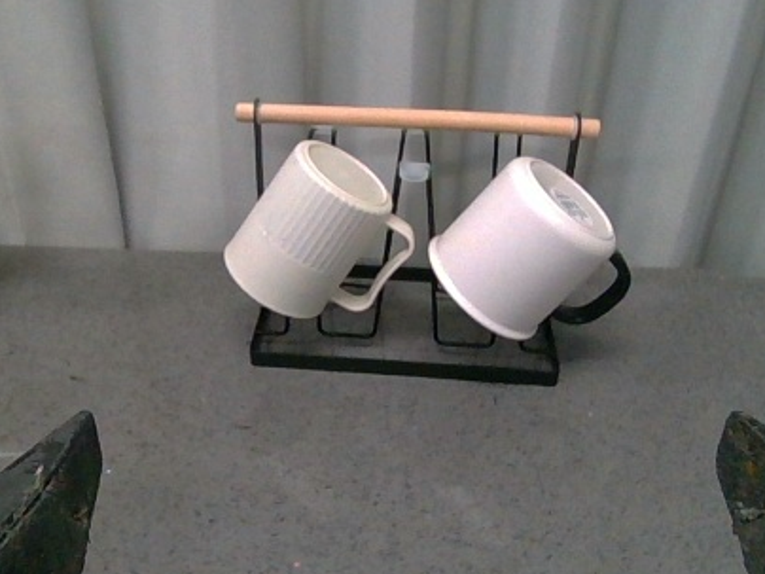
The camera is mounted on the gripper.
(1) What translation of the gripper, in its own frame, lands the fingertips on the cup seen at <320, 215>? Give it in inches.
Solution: Left by 0.7 inches, down by 5.5 inches, forward by 13.7 inches.
